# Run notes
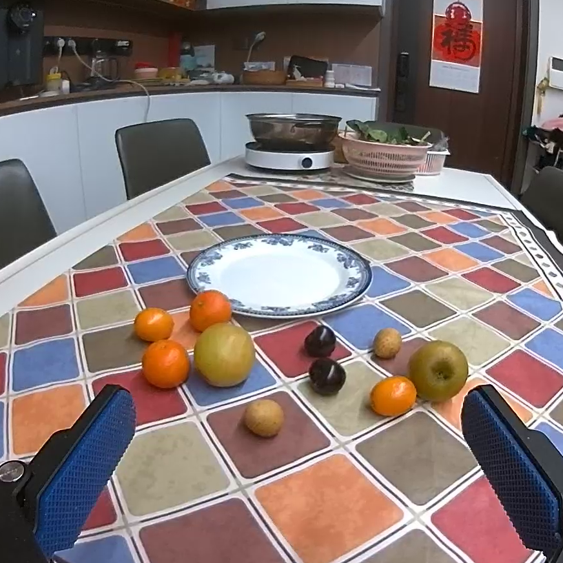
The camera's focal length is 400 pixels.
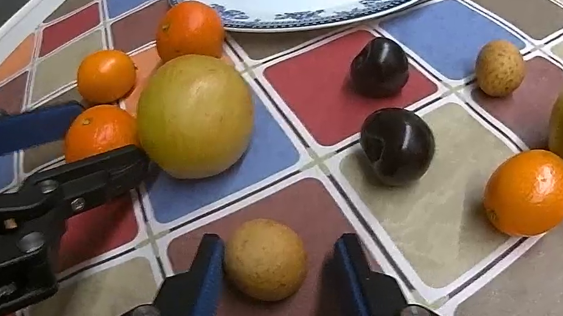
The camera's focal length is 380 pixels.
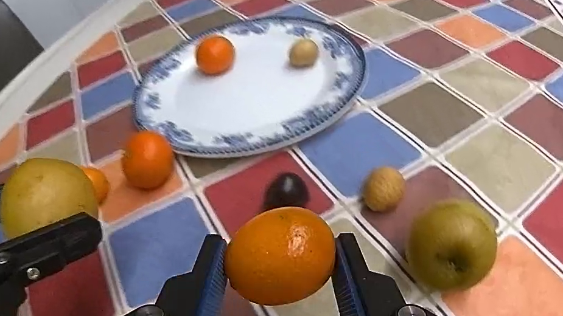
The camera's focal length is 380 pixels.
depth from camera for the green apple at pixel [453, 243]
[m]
0.158 metres
